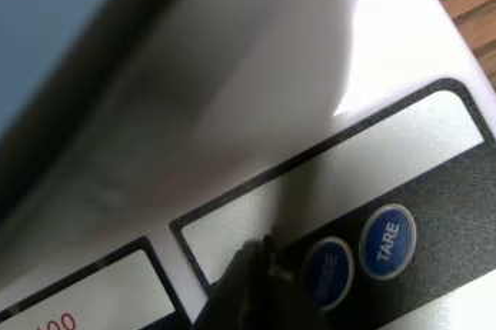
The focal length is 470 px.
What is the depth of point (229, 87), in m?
0.104
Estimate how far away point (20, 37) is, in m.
0.092
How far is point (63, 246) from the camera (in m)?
0.103
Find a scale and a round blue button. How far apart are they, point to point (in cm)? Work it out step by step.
Scale: at (300, 122), depth ≈ 10.0 cm
Round blue button: at (389, 232), depth ≈ 9.6 cm
Offset in the image plane ≈ 2.9 cm
Depth offset = 10.0 - 9.6 = 0.4 cm
Straight-line distance = √(offset in the image plane² + depth offset²) = √(2.9² + 0.4²) = 2.9 cm
